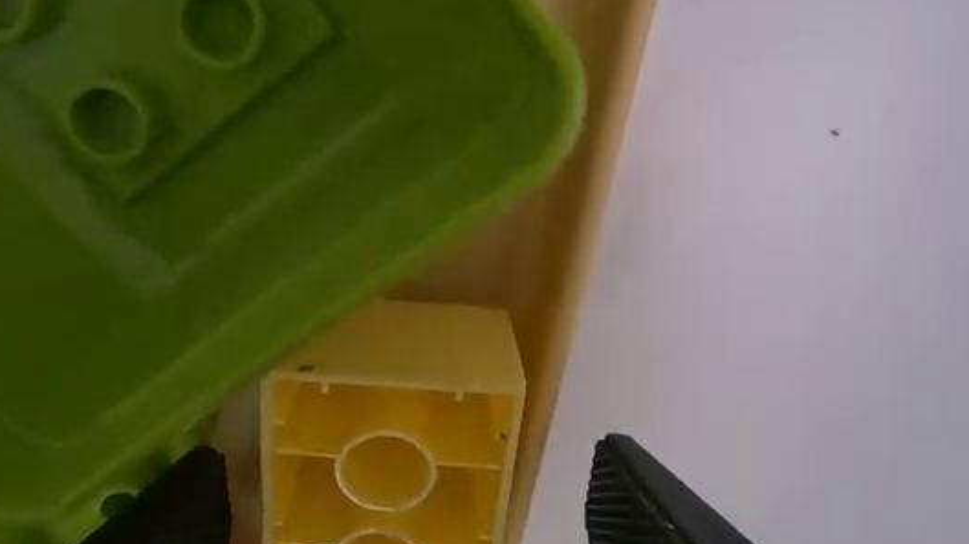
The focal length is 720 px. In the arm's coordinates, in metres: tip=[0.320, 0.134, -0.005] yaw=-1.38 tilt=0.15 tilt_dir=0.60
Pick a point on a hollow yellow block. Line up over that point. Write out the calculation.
Hollow yellow block: at (394, 350)
Where the gripper would land: (403, 482)
Error right in the picture ≈ -0.001 m
Error up in the picture ≈ 0.019 m
Picture right, in the arm's axes = (cos(yaw), sin(yaw)) = (cos(-1.38), sin(-1.38)) = (0.190, -0.982)
Picture up, in the arm's axes = (-sin(yaw), cos(yaw)) = (0.982, 0.190)
Move = error right · picture right + error up · picture up = -0.001 · (0.190, -0.982) + 0.019 · (0.982, 0.190) = (0.018, 0.005) m
Goal = tip + move = (0.320, 0.134) + (0.018, 0.005) = (0.338, 0.139) m
Distance to move = √(0.018² + 0.005²) = 0.019 m
Lined up before the move (within 0.02 m)? 0.019 < 0.02, so yes
